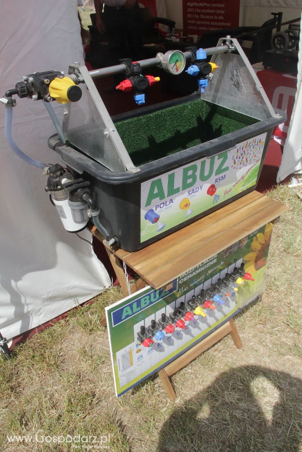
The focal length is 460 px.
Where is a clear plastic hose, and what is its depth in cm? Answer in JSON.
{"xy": [13, 142], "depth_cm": 154.9}
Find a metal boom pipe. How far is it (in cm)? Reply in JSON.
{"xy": [149, 63], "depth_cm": 152.6}
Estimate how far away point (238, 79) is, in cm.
176.6
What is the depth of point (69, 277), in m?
2.214
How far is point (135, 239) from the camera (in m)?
1.549
